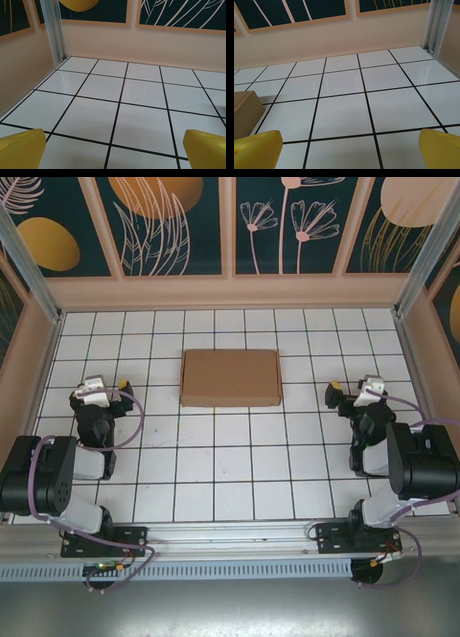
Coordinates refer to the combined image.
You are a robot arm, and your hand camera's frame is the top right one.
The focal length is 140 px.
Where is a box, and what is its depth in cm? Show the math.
Pixel: (244, 112)
Edge pixels: (249, 91), (249, 132)
Size in the image = 132 - 91 = 41 px
Actual size ~ 7.3 cm
Distance = focal length * actual size / size in the image = 140 * 7.3 / 41 = 24.9 cm
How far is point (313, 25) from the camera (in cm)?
43.0
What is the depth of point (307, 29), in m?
0.437
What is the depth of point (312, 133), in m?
0.223
